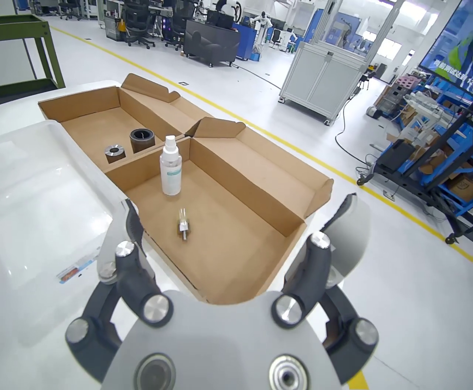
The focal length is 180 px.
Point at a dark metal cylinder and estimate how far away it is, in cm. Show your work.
Location: (142, 138)
Edges: (131, 142), (154, 135)
Size in the image = √((154 − 131)² + (142 − 135)²) = 24 px
Physical size ≈ 5.1 cm
Depth = focal length × physical size / size in the image = 180 × 5.1 / 24 = 38.2 cm
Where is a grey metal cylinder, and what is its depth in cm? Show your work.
Location: (115, 152)
Edges: (105, 156), (123, 149)
Size in the image = √((123 − 105)² + (156 − 149)²) = 19 px
Physical size ≈ 3.8 cm
Depth = focal length × physical size / size in the image = 180 × 3.8 / 19 = 36.0 cm
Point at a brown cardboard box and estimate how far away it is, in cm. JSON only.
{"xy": [247, 195], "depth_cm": 39.8}
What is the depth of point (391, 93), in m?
3.476
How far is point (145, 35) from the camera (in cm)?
333.3
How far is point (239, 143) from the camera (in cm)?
55.6
